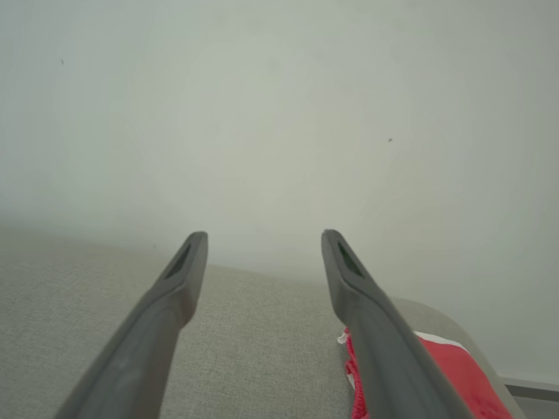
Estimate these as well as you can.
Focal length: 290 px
Would you say the spot at pixel x=289, y=100 lies more than 1000 millimeters from where the camera is? Answer yes or no.
=> No
depth from camera for the spot at pixel x=4, y=34
Answer in a sentence.
=> As far as I can tell, the spot at pixel x=4, y=34 is 438 millimeters from the camera.
Taking depth into account, what's the distance between the spot at pixel x=289, y=100 and the spot at pixel x=99, y=28? Answer in a sentence.
=> The distance from the spot at pixel x=289, y=100 to the spot at pixel x=99, y=28 is 326 millimeters.
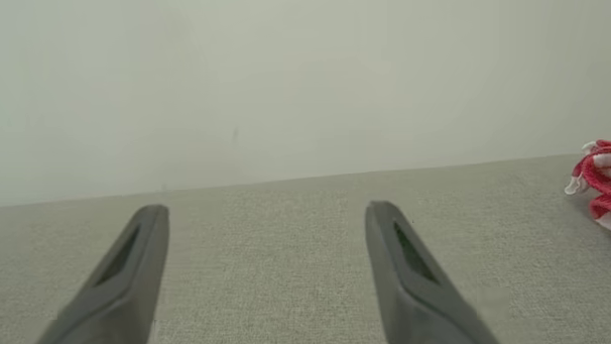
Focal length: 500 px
Would you say the spot at pixel x=76, y=36 lies more than 870 millimeters from where the camera is? Answer yes or no.
=> No
depth from camera for the spot at pixel x=98, y=210
Answer in a sentence.
=> As far as I can tell, the spot at pixel x=98, y=210 is 481 millimeters from the camera.
Taking depth into account, what's the distance between the spot at pixel x=98, y=210 and the spot at pixel x=275, y=45? Answer in a sentence.
=> The distance from the spot at pixel x=98, y=210 to the spot at pixel x=275, y=45 is 291 millimeters.
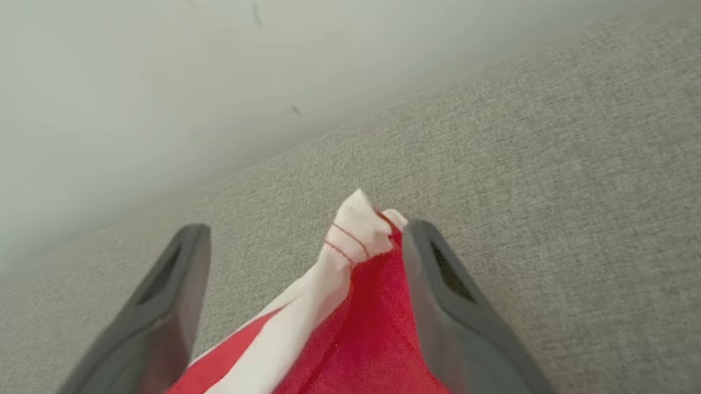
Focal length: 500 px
Would you say the spot at pixel x=16, y=287 lies more than 180 millimeters from where the camera is? Answer yes or no.
=> Yes
depth from camera for the spot at pixel x=410, y=28
Answer in a sentence.
=> As far as I can tell, the spot at pixel x=410, y=28 is 354 millimeters from the camera.
Taking depth into account, what's the distance between the spot at pixel x=53, y=229 and the spot at pixel x=237, y=233? Answer in a sentence.
=> The distance from the spot at pixel x=53, y=229 to the spot at pixel x=237, y=233 is 421 millimeters.
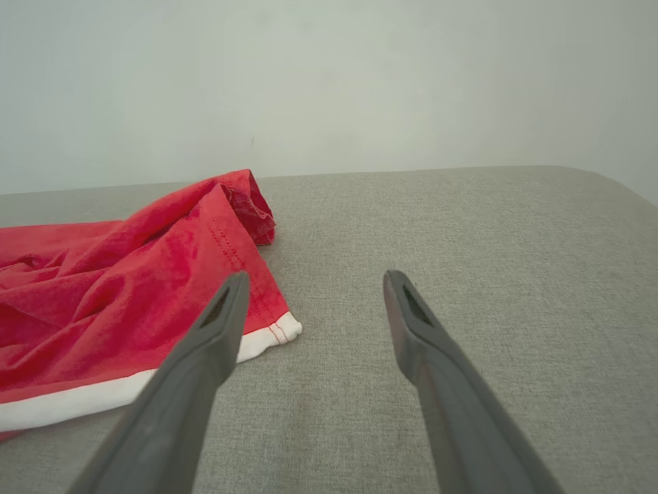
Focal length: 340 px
Would you say the spot at pixel x=1, y=365 lies more than 100 millimeters from where the camera is? Answer yes or no.
=> Yes
depth from camera for the spot at pixel x=360, y=442
Answer in a sentence.
=> As far as I can tell, the spot at pixel x=360, y=442 is 163 millimeters from the camera.
Taking depth into account, what's the distance between the spot at pixel x=218, y=335 and the spot at pixel x=425, y=254? Answer in a sentence.
=> The distance from the spot at pixel x=218, y=335 to the spot at pixel x=425, y=254 is 215 millimeters.
